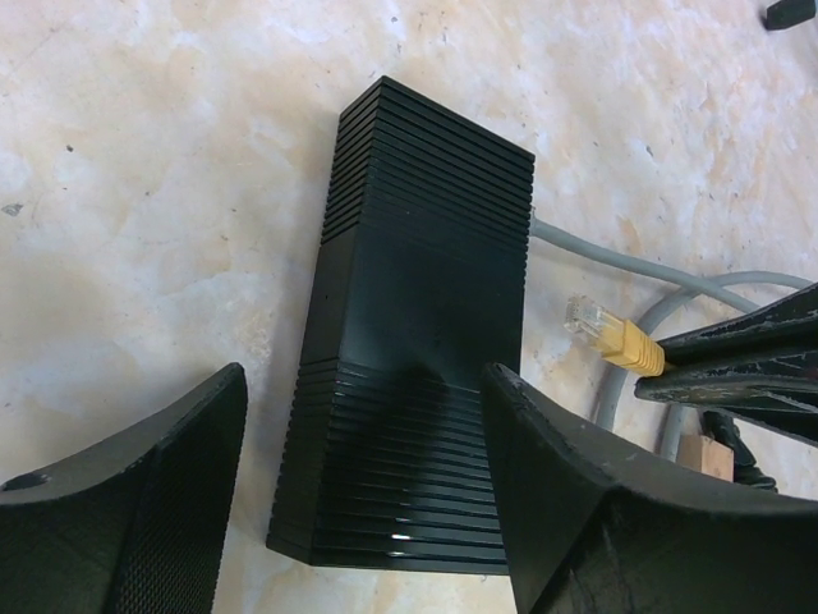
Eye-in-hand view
> To get rid of the yellow plug with a single half-width crop, which side should I cut away, right or left?
[1] right
[2] left
1
> If the gripper was sweeping leftward in the camera view to line up with the yellow plug and stopped now, which describes its error, stopped short or overshot?
[1] overshot
[2] stopped short
1
